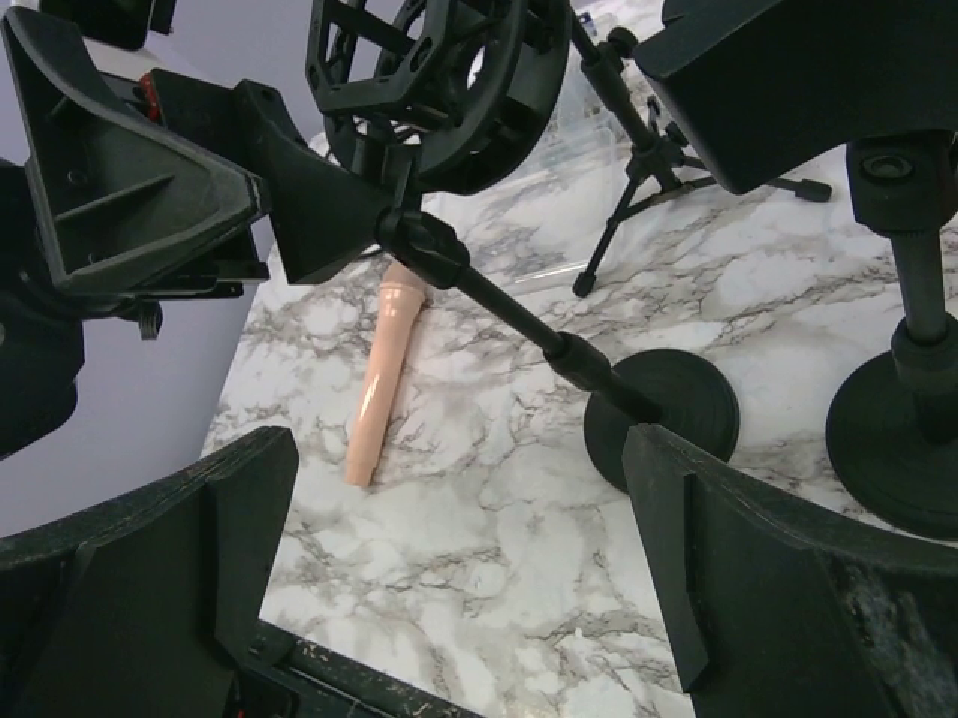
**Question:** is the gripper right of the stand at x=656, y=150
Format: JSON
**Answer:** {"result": false}

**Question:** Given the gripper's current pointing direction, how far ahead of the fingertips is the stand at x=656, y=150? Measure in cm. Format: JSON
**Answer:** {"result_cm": 31}

